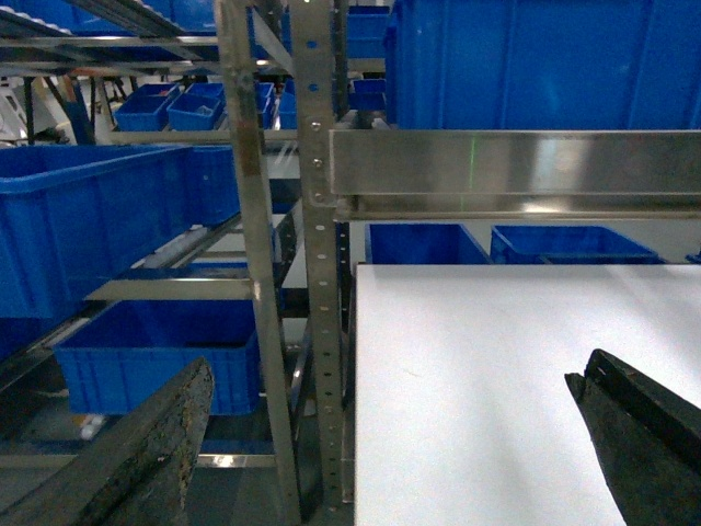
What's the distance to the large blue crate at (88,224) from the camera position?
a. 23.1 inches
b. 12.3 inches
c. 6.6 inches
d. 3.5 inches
a.
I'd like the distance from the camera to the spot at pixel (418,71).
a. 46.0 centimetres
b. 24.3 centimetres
a.
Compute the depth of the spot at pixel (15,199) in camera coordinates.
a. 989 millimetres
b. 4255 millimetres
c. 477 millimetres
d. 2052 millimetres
c.
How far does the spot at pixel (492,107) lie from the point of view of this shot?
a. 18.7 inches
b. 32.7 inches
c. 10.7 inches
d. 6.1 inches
a.
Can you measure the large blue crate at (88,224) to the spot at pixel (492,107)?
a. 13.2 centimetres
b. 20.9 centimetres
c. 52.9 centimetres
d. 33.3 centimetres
c.
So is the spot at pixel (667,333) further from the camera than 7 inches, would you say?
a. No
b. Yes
b.
